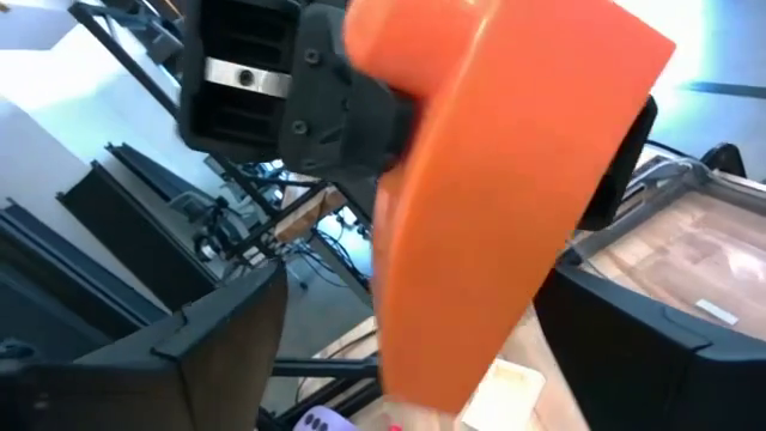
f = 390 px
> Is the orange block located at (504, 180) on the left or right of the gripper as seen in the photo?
right
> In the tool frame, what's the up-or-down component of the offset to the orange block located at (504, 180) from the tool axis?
up: 37 millimeters
